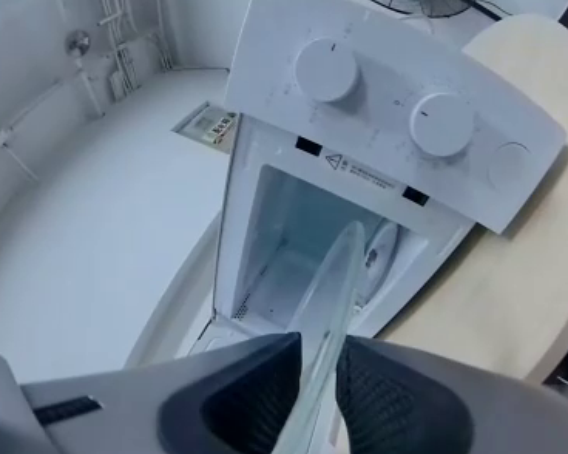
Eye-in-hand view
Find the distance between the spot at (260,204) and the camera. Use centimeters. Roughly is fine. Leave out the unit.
24
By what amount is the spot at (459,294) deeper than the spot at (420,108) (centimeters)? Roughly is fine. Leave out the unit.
7
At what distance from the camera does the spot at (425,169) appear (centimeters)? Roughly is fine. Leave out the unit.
13
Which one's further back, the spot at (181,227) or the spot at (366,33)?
spot at (181,227)
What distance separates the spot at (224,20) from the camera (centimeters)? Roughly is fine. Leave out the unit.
155
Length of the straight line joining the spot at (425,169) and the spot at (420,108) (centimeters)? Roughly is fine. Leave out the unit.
4
